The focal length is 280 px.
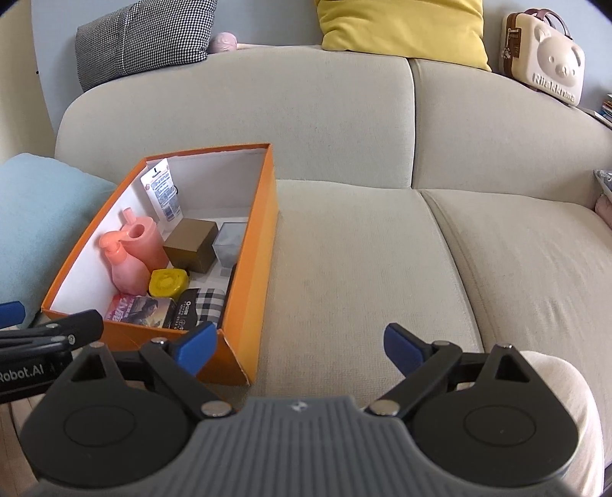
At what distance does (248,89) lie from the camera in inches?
18.71

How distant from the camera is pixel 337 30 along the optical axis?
0.429 meters

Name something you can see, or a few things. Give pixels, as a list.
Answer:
- orange box (260, 244)

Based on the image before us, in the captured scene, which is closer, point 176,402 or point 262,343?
point 176,402

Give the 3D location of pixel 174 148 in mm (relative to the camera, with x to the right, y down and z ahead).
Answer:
(-296, -248, 536)

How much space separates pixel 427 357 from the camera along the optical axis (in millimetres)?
88

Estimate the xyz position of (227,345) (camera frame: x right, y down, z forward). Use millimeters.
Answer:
(-56, 57, 181)

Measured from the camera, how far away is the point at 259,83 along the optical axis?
0.468 metres

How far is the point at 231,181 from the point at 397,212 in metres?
0.268

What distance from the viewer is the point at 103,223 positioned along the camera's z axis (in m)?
0.258

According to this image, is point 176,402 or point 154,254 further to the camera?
point 154,254

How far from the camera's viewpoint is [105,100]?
47.4cm

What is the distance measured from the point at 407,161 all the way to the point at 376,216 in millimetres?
180

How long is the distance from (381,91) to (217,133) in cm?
34.0

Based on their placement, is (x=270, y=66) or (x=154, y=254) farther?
(x=270, y=66)

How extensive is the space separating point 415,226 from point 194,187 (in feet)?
1.122

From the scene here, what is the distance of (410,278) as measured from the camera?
344 mm

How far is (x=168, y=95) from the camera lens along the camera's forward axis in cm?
47.8
